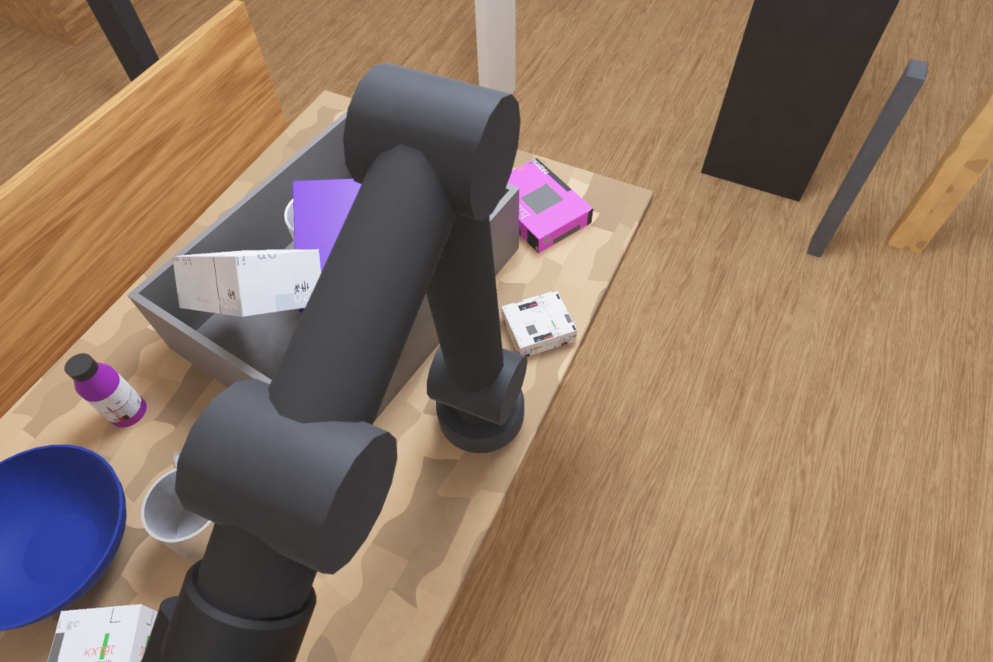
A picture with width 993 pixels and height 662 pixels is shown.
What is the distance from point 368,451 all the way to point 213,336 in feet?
2.077

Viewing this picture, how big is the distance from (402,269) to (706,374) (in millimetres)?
1416

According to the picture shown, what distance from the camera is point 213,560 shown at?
0.354 m

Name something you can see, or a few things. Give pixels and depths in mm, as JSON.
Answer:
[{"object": "box", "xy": [547, 206], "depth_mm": 974}]

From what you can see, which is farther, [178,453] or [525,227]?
[525,227]

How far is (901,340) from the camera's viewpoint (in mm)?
1708

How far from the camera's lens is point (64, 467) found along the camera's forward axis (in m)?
0.756

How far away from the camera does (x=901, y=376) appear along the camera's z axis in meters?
1.650

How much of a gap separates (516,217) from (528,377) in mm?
224

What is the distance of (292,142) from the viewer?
111.4cm

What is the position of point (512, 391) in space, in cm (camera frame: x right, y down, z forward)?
(1.8, 6.7, 72.8)

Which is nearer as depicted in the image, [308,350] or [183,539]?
[308,350]

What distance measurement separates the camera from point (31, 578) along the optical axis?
719 millimetres

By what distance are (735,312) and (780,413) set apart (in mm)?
306

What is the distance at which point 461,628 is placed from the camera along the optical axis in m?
1.348

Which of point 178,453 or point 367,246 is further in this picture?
point 178,453

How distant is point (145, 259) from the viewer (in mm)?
1133

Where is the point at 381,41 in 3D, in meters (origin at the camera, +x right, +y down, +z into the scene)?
(-0.436, -1.097, 2.501)
